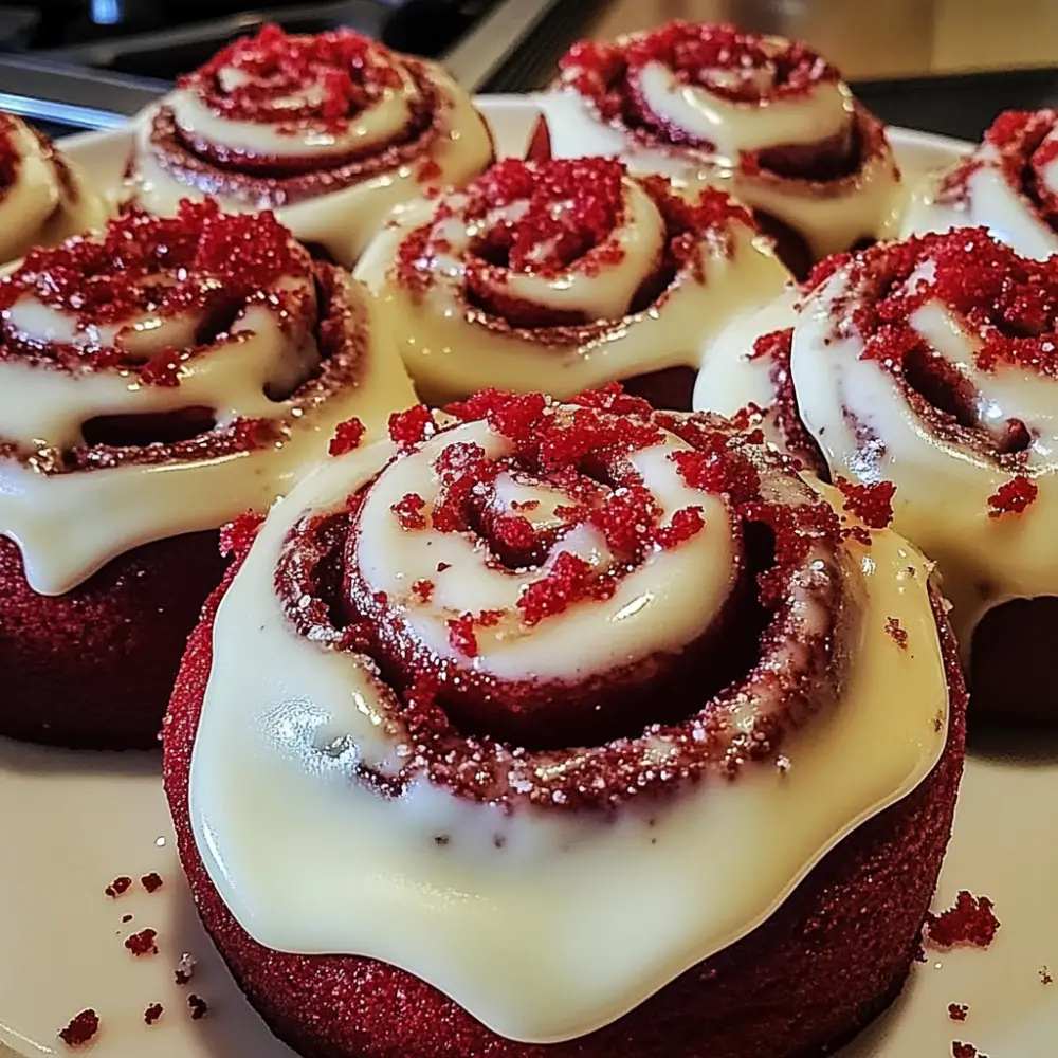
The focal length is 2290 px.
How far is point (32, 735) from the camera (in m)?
0.408
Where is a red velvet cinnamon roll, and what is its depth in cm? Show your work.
Pixel: (565, 281)
Endpoints: (371, 288), (784, 269)
Apparent size = √((784 - 371)² + (288 - 269)²) = 413 px
True size ≈ 8.0 cm
Depth = focal length · true size / apparent size = 2290 · 8.0 / 413 = 44.4 cm
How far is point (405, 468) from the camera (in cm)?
36.8
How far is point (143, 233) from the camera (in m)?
0.427
